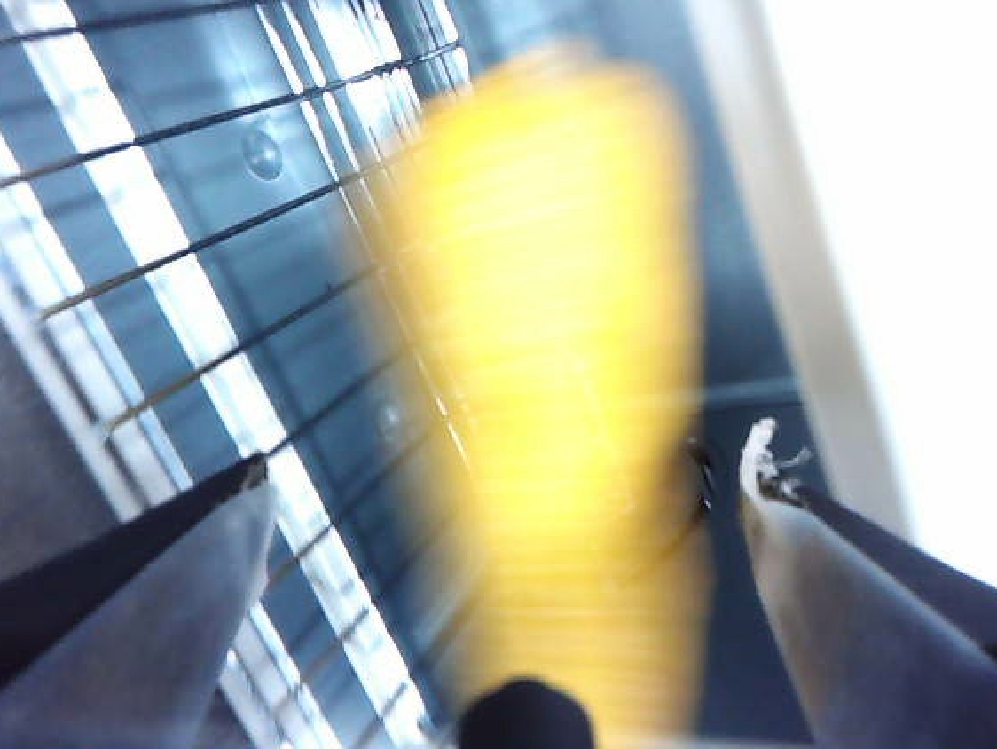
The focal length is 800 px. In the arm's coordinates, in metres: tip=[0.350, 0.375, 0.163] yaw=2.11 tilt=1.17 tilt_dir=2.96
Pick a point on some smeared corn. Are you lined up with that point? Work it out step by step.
Smeared corn: at (552, 412)
Going straight down, the gripper lands at: (41, 532)
Offset right in the image ≈ 0.092 m
Offset up in the image ≈ 0.039 m
Image right, in the arm's axes = (cos(yaw), sin(yaw)) = (cos(2.11), sin(2.11)) = (-0.513, 0.858)
Image up, in the arm's axes = (-sin(yaw), cos(yaw)) = (-0.858, -0.513)
Move = offset right × image right + offset up × image up = 0.092 × (-0.513, 0.858) + 0.039 × (-0.858, -0.513) = (-0.081, 0.059) m
New position = tip + move = (0.350, 0.375) + (-0.081, 0.059) = (0.269, 0.434) m
Length of the move = √((-0.081)² + 0.059²) = 0.100 m
Lined up (within 0.02 m)? 0.100 ≥ 0.02, so no
